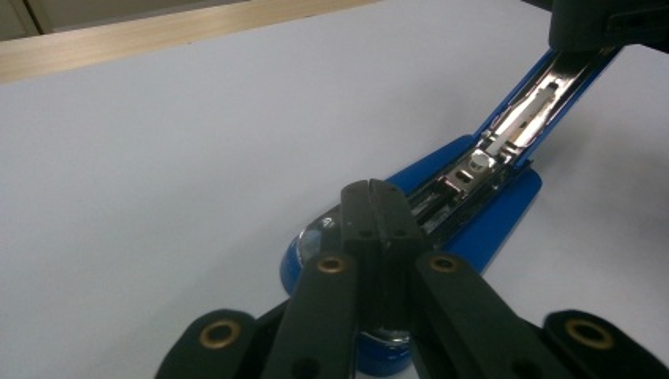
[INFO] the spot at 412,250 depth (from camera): 0.078 metres
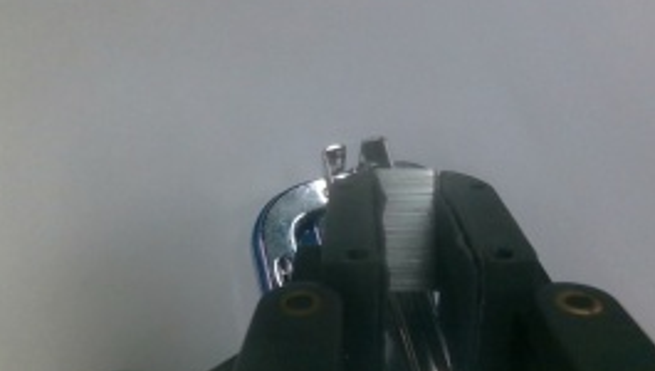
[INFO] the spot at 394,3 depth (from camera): 0.191 metres
